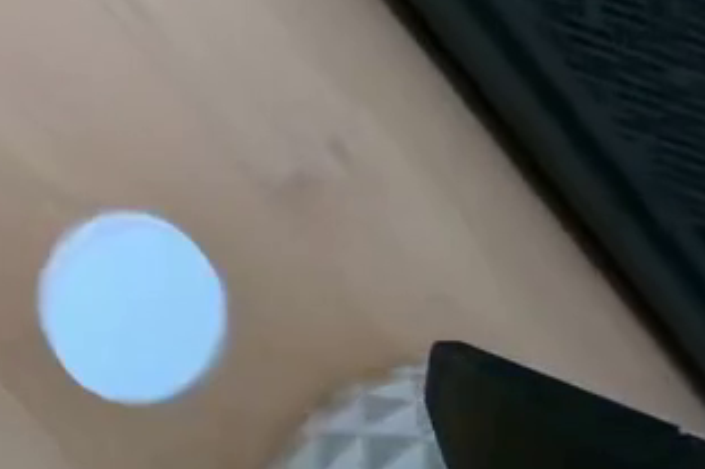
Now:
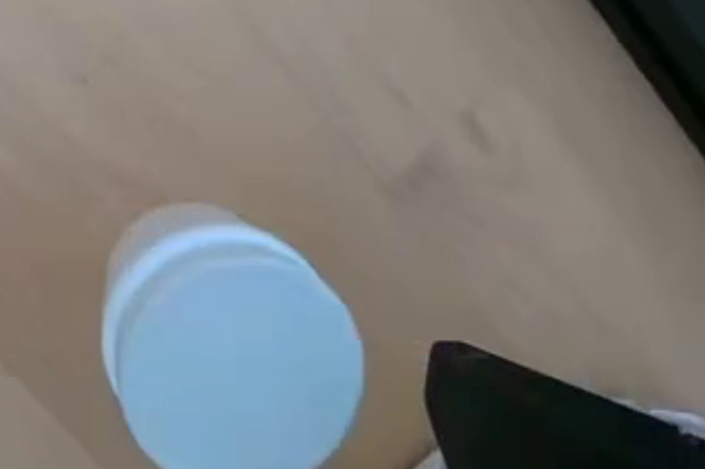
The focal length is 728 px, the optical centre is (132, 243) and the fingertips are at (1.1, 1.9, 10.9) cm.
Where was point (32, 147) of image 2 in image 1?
out of view
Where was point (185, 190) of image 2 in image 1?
[110, 200]
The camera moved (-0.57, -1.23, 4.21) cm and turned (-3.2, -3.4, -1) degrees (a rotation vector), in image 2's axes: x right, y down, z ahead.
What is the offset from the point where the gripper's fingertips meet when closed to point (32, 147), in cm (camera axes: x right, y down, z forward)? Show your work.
Same point in image 1: out of view, so can't triangulate
Depth by eye ≈ 16.6 cm
Right of the camera = (x − centre x) × depth ÷ focal length = (32 − 132) × 16.6 ÷ 728 = -2.3 cm
Down from the camera = (y − centre y) × depth ÷ focal length = (147 − 243) × 16.6 ÷ 728 = -2.2 cm
From the fingertips = (right, down, depth) − fingertips = (-2.3, -2.2, 16.6) − (1.1, 1.9, 10.9) = (-3.4, -4.1, 5.7) cm
Between the fingers? no
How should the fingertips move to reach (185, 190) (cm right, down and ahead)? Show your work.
Same point in image 1: (110, 200)
Lens distortion: small
Without the rotation = (110, 200) rotated by (3.2, 3.4, 1) degrees = (154, 159)
Shift in x = 154 − 185 = -31 px
Pixels from centre = 154 − 132 = 22 px
Depth = (focal length × move right − pixels from centre × move ahead) ÷ shift = (728 × (-0.57) − 22 × 4.21) ÷ (-31) = (-414.96 − 92.62) ÷ (-31) = -507.58 ÷ (-31) = 16.4 cm
Right of the camera = (x − centre x) × depth ÷ focal length = (185 − 132) × 16.4 ÷ 728 = 1.2 cm
Down from the camera = (y − centre y) × depth ÷ focal length = (190 − 243) × 16.4 ÷ 728 = -1.2 cm
From the fingertips = (right, down, depth) − fingertips = (1.2, -1.2, 16.4) − (1.1, 1.9, 10.9) = (0.1, -3.1, 5.5) cm
Between the fingers? no
